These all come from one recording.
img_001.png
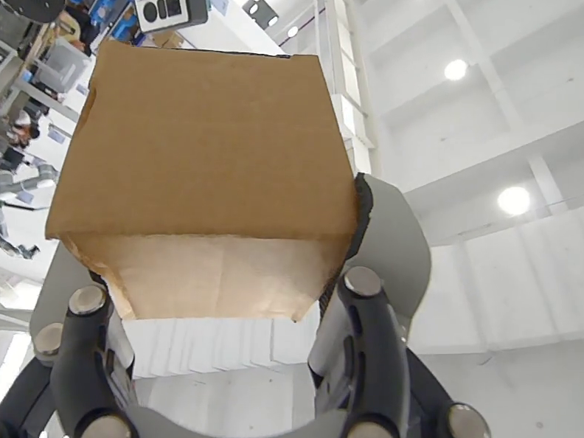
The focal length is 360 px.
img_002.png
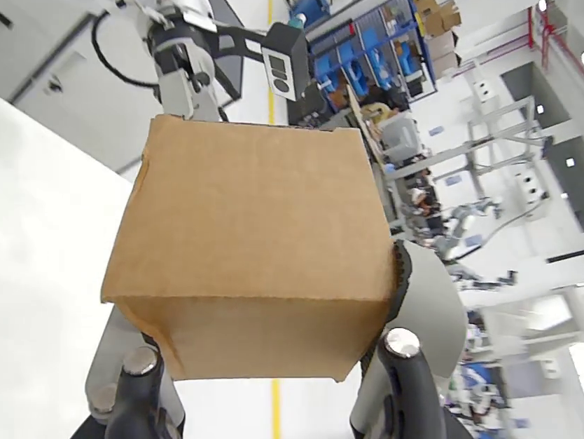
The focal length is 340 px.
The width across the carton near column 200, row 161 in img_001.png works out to 7.9 cm.
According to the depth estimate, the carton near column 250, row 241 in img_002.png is 9.6 cm from the camera.
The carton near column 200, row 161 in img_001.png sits 9.9 cm from the camera.
